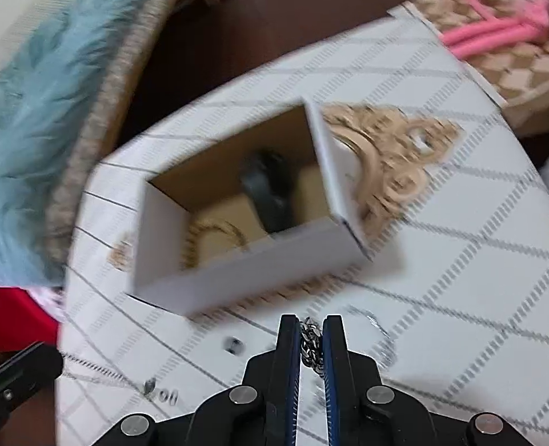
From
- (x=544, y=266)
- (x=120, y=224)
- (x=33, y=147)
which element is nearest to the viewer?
(x=544, y=266)

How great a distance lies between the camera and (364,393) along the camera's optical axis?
7.8 cm

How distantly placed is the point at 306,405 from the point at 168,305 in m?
0.141

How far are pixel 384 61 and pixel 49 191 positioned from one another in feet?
2.068

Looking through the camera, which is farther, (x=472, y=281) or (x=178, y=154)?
(x=178, y=154)

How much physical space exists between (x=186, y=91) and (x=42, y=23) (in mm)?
1081

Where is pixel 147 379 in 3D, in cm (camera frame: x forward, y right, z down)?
(30.6, -12.8, 15.1)

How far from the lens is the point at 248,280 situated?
0.848 feet

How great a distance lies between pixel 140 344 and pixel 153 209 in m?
0.138

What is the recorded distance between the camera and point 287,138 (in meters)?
0.304

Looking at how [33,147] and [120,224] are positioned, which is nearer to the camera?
[120,224]

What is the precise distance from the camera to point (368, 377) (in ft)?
0.287

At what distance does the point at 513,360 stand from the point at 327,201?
0.639 ft

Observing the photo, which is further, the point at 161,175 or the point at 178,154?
the point at 178,154

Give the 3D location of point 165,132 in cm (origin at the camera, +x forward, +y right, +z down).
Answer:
(49.6, -16.3, -13.5)

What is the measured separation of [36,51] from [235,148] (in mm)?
1975

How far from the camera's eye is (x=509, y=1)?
22.73 inches

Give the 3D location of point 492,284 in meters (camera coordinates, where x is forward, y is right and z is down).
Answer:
(0.205, 0.147, 0.042)

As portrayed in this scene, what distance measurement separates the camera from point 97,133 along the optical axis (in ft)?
2.436

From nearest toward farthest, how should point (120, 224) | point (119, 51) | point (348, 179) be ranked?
point (348, 179) < point (120, 224) < point (119, 51)

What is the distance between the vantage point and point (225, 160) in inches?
12.56

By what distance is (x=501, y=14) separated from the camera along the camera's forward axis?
58.5 centimetres

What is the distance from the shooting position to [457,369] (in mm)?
192
